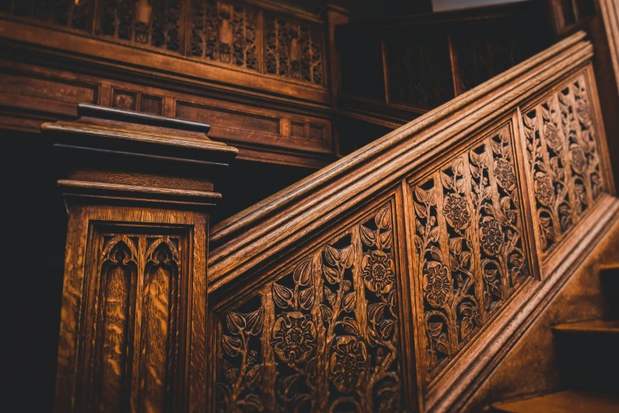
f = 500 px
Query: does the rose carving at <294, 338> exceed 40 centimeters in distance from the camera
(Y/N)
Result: Y.
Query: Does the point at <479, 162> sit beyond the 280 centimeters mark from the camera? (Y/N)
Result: N.
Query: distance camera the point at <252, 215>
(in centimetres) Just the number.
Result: 92.2
